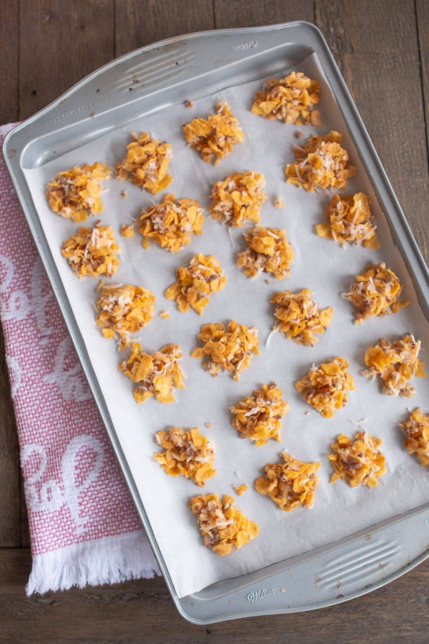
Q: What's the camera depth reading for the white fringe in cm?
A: That's 57.5cm.
